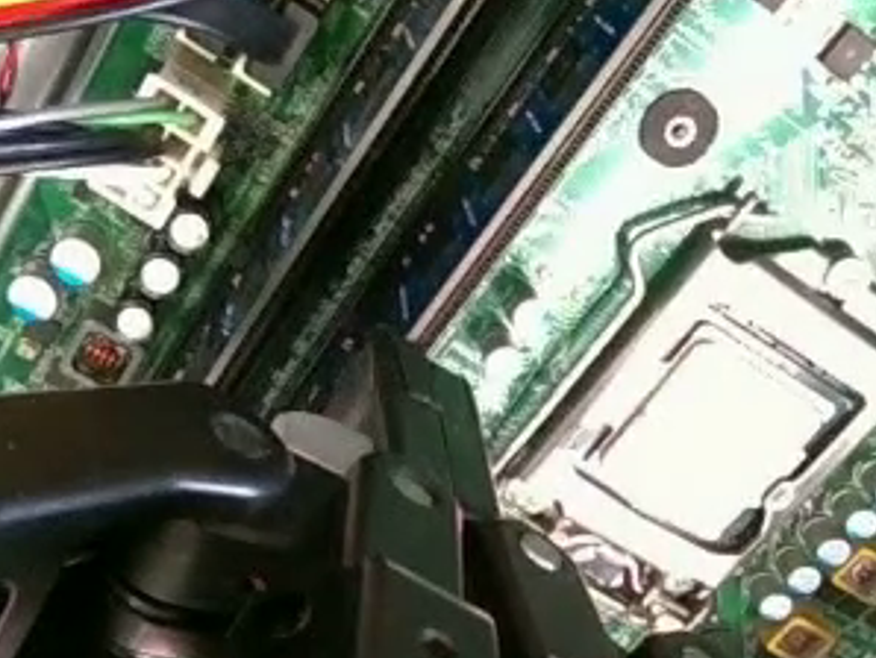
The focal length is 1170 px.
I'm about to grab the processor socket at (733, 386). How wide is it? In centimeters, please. My estimate is 5.5cm.
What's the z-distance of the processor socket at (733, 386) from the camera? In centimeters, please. That's 19.5cm.
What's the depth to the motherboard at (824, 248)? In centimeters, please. 18.6cm, roughly.
